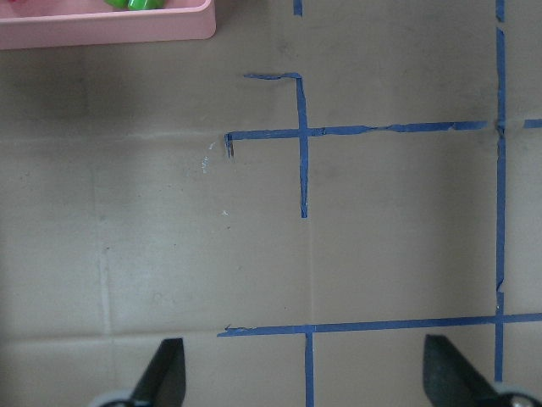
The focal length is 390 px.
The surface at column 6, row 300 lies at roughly 48.0 cm from the camera.
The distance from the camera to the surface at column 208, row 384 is 49.8 cm.
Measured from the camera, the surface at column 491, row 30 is 46.1 cm away.
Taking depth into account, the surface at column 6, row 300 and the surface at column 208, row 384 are 27.0 cm apart.
